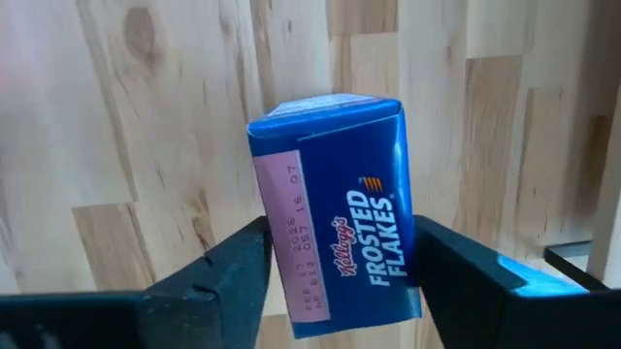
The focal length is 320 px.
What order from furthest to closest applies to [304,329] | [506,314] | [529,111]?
[529,111], [304,329], [506,314]

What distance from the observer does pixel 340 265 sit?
0.09 m

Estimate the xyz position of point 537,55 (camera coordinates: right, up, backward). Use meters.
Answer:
(0.144, 0.079, -0.203)

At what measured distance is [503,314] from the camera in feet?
0.20

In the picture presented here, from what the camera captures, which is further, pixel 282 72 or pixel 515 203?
pixel 515 203

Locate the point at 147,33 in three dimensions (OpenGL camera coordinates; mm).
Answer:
(-98, 83, -181)

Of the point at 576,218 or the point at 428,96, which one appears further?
the point at 576,218

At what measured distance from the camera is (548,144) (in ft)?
0.72

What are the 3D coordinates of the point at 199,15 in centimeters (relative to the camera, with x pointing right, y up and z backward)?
(-6.8, 9.3, -18.1)

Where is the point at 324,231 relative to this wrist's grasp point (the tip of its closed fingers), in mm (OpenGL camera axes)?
(-8, 3, 23)

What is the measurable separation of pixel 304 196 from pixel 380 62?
0.14m

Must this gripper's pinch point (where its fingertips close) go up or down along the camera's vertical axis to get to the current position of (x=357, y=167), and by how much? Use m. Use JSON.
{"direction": "up", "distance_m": 0.021}

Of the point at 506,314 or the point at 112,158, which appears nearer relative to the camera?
the point at 506,314

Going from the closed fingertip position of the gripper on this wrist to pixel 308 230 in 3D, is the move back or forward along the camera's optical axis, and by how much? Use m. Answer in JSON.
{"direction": "back", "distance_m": 0.023}

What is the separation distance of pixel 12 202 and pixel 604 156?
40.6 cm

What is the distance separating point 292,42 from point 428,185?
0.13 meters

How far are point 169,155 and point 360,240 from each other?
0.522ft

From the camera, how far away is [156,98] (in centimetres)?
19.1

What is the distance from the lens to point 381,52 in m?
0.20

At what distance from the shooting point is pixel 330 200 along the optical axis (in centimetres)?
8.3

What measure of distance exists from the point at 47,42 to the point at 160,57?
0.205ft

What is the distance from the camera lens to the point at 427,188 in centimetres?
22.1

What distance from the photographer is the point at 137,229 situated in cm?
21.1

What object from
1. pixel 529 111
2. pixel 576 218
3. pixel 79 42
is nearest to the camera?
pixel 79 42

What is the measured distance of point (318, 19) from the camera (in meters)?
0.19

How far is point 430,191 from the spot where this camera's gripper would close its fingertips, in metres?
0.13

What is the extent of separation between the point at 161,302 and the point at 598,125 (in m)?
0.29
